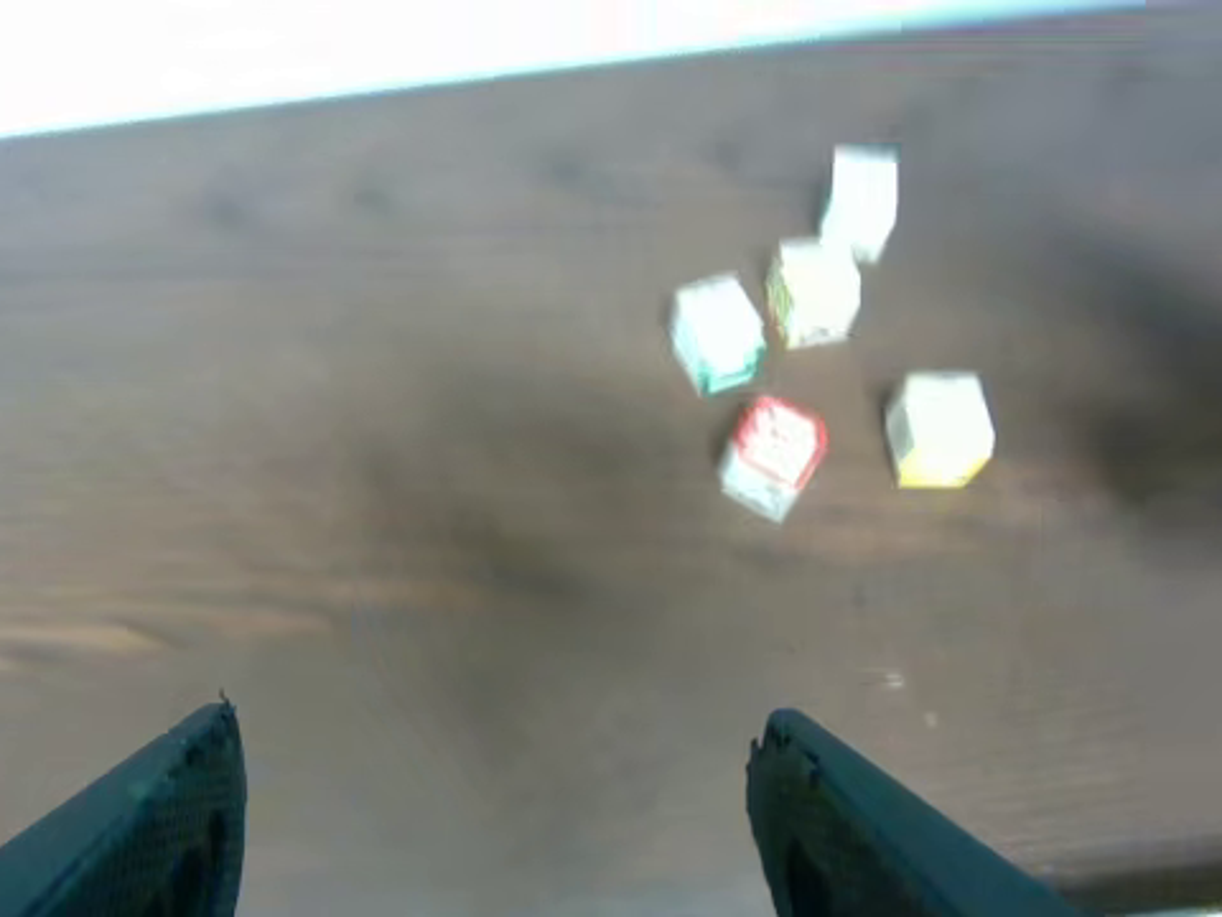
Q: Quick one: the pale cube at (813, 284) narrower than 2 centimeters?
a) No
b) Yes
A: a) No
Q: With respect to the pale cube at (813, 284), what is the relative position of the block at (938, 419) along the camera's left/right, up/down and forward/back axes?
a) right 4 centimeters; up 6 centimeters; back 3 centimeters
b) right 4 centimeters; down 6 centimeters; back 3 centimeters
c) left 4 centimeters; up 6 centimeters; back 3 centimeters
d) left 4 centimeters; down 6 centimeters; back 3 centimeters
A: b) right 4 centimeters; down 6 centimeters; back 3 centimeters
